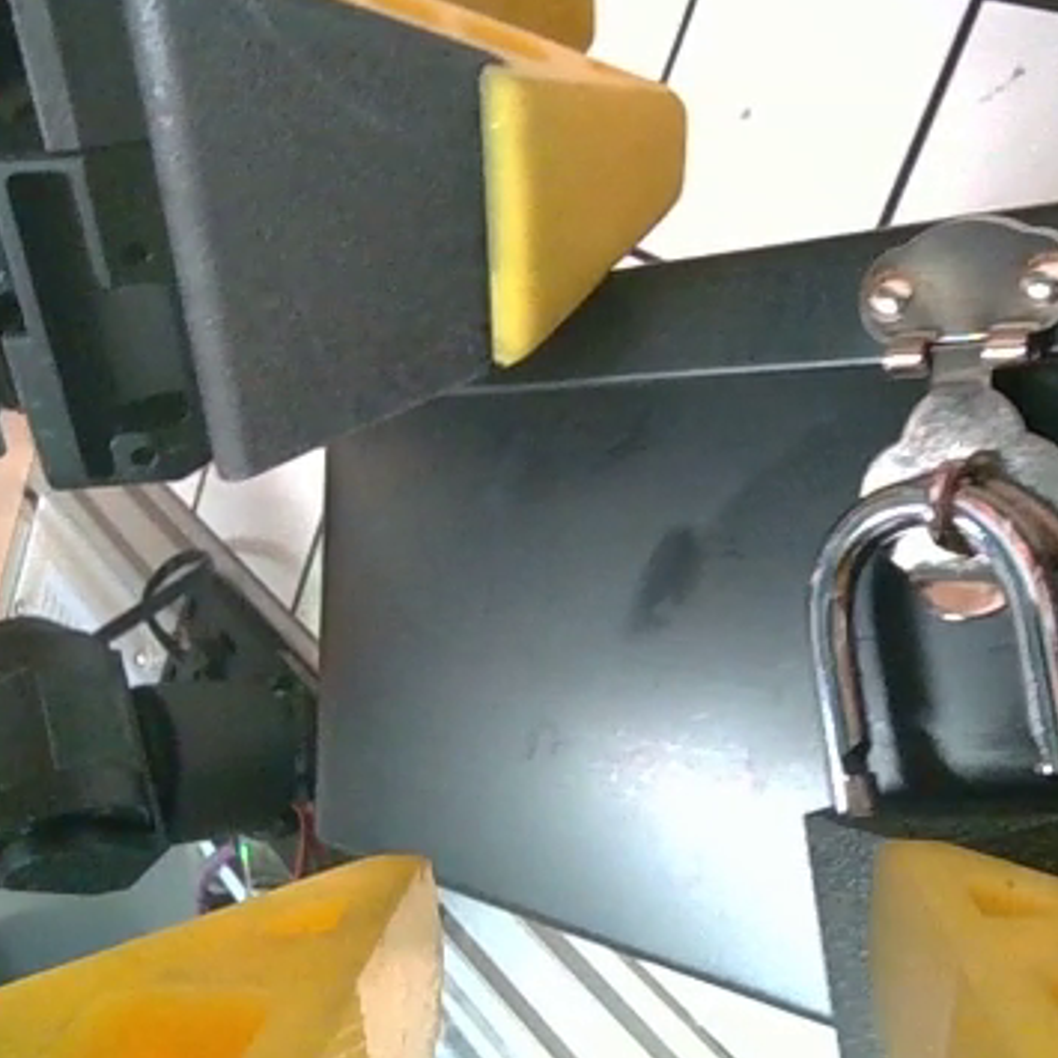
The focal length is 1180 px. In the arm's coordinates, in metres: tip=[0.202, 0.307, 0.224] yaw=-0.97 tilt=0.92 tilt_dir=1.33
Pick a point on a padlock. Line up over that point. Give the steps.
Padlock: at (838, 645)
Where the gripper would land: (802, 873)
Gap right in the image ≈ 0.001 m
Gap up in the image ≈ 0.020 m
Image right, in the arm's axes = (cos(yaw), sin(yaw)) = (cos(-0.97), sin(-0.97)) = (0.565, -0.825)
Image up, in the arm's axes = (-sin(yaw), cos(yaw)) = (0.825, 0.565)
Move = gap right × image right + gap up × image up = 0.001 × (0.565, -0.825) + 0.020 × (0.825, 0.565) = (0.017, 0.010) m
New position = tip + move = (0.202, 0.307) + (0.017, 0.010) = (0.219, 0.317) m
Distance to move = √(0.017² + 0.010²) = 0.01972 m
Lined up already (within 0.02 m)? 0.01972 < 0.02, so yes
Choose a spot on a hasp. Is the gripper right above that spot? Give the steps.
Hasp: at (970, 296)
Where the gripper would land: (802, 873)
Gap right in the image ≈ 0.017 m
Gap up in the image ≈ 0.054 m
Image right, in the arm's axes = (cos(yaw), sin(yaw)) = (cos(-0.97), sin(-0.97)) = (0.565, -0.825)
Image up, in the arm's axes = (-sin(yaw), cos(yaw)) = (0.825, 0.565)
Move = gap right × image right + gap up × image up = 0.017 × (0.565, -0.825) + 0.054 × (0.825, 0.565) = (0.054, 0.016) m
New position = tip + move = (0.202, 0.307) + (0.054, 0.016) = (0.256, 0.323) m
Distance to move = √(0.054² + 0.016²) = 0.056 m
Lined up (within 0.02 m)? 0.056 ≥ 0.02, so no
